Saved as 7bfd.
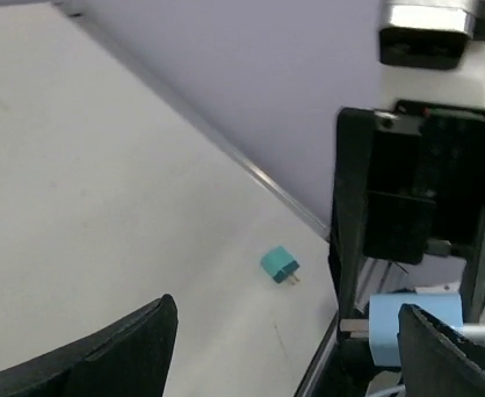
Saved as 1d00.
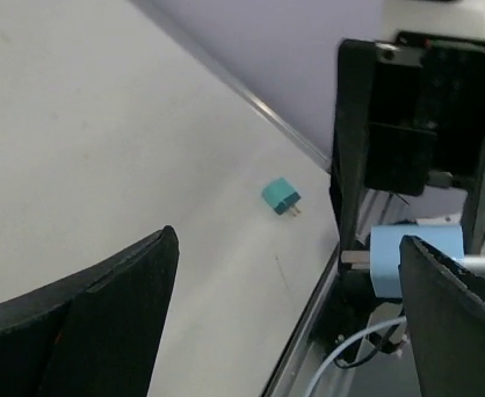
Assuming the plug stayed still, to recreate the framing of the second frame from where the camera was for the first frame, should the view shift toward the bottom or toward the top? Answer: toward the bottom
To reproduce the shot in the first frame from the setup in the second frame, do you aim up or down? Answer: up
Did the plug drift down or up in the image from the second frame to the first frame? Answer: down
